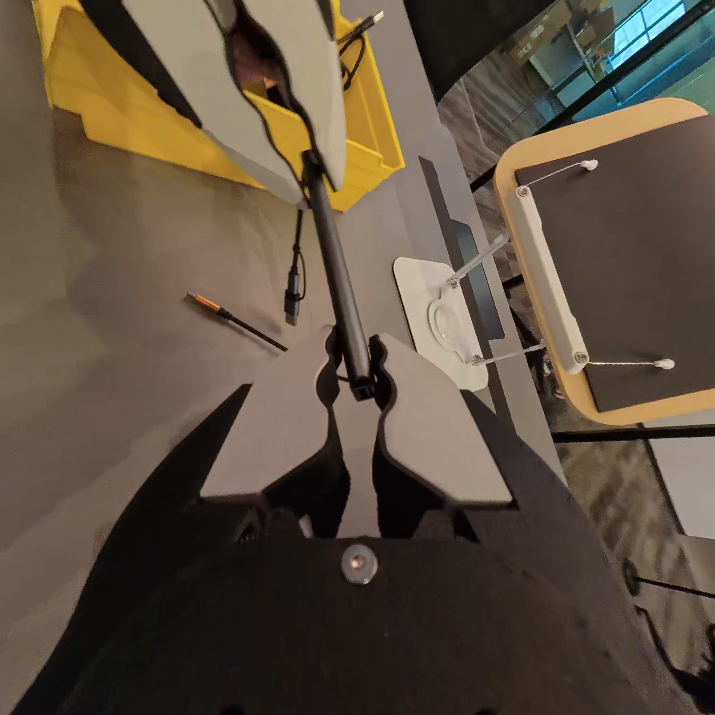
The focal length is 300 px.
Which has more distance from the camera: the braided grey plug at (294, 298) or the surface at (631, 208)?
The surface at (631, 208) is further away.
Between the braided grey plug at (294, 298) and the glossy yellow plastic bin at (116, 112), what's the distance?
~0.189 m
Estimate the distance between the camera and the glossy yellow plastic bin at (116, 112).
Maybe 0.229 m.
